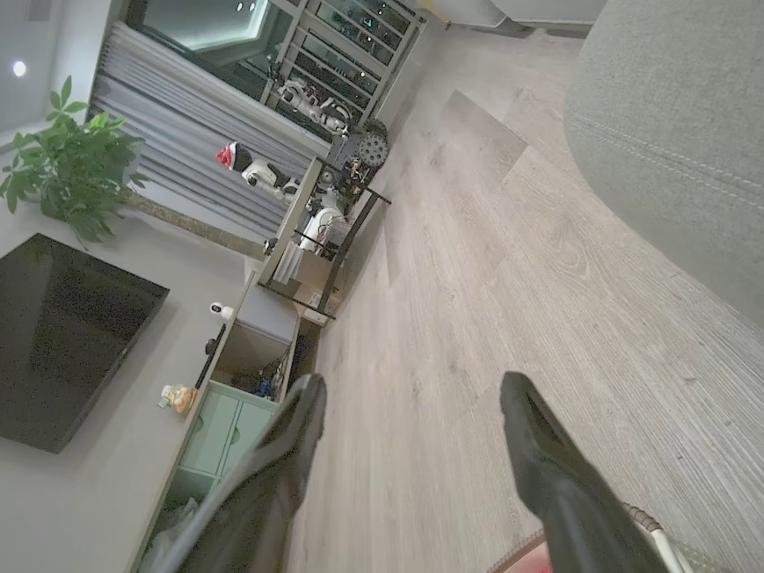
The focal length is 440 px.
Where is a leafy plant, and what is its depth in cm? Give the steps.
Position in the image: (71, 166)
Edges: (21, 132), (124, 197)
Span in pixels = sqrt((124 - 21)^2 + (197 - 132)^2) = 122 px
Actual span: about 86.6 cm
Depth = focal length * actual span / span in pixels = 440 * 86.6 / 122 = 312.3 cm
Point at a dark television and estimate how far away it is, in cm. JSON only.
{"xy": [13, 343], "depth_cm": 198.8}
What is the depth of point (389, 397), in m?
1.38
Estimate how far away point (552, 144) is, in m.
1.12
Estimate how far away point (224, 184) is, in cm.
371.4
